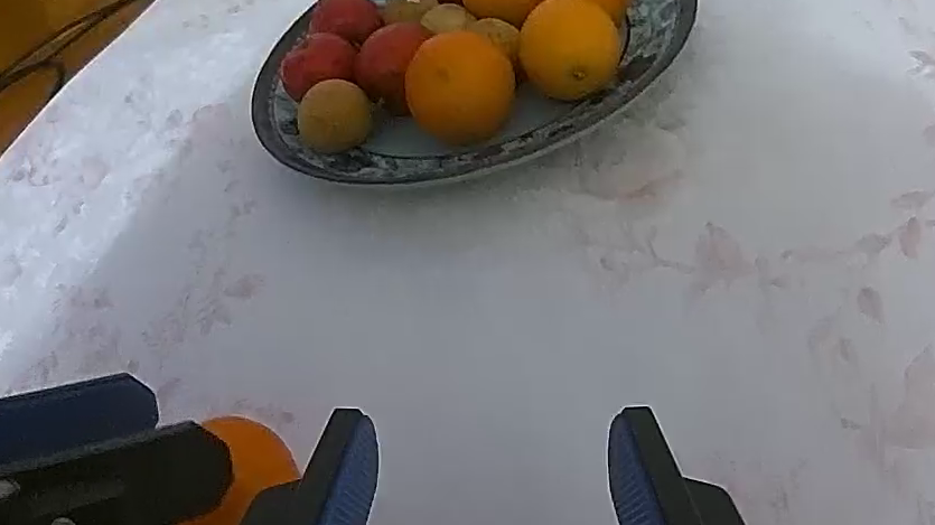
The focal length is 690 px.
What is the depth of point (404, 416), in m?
0.174
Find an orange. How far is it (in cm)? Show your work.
Location: (460, 81)
Endpoints: (453, 31), (467, 143)
Size in pixels = √((467 − 453)² + (143 − 31)²) = 113 px
Actual size ≈ 3.6 cm
Distance from the camera = focal length × actual size / size in pixels = 690 × 3.6 / 113 = 22.0 cm
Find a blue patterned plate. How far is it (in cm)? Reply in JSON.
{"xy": [660, 20], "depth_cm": 23.7}
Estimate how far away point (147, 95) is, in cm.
33.7
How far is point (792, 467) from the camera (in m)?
0.139
